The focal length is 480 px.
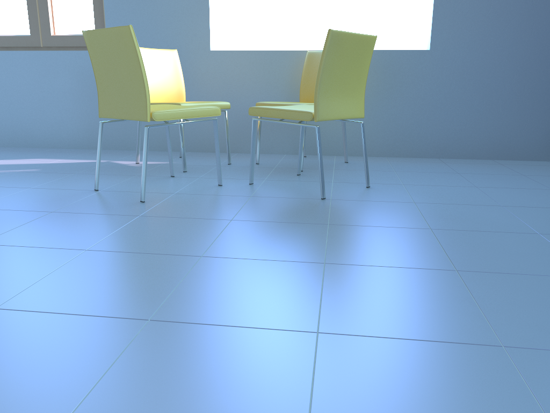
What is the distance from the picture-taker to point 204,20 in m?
3.27

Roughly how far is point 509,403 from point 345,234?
2.87 ft

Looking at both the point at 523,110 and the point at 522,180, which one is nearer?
the point at 522,180

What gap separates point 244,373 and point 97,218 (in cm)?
114

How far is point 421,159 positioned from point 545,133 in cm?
82

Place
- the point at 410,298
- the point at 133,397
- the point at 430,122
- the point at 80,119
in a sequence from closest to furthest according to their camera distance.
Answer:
the point at 133,397 < the point at 410,298 < the point at 430,122 < the point at 80,119

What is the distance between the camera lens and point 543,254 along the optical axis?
141 cm

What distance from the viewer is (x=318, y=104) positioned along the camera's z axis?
6.59ft

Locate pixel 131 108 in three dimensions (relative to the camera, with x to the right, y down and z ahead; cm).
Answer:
(-60, -40, 198)

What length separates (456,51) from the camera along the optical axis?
10.2 feet

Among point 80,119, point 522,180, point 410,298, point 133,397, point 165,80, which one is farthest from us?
point 80,119

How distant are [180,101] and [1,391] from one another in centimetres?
251

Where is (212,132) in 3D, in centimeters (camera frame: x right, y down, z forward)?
(-45, -54, 345)

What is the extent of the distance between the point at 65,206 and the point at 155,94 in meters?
1.22

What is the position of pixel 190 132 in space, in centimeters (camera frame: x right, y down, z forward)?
(-61, -54, 347)

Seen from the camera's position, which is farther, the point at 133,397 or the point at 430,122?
the point at 430,122

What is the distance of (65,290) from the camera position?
114 centimetres

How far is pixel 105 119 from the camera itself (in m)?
3.54

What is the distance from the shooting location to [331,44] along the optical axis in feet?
6.34

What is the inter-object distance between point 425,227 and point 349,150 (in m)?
1.75

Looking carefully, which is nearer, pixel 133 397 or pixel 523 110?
pixel 133 397

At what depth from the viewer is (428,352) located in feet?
2.90

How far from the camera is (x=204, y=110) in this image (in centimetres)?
217
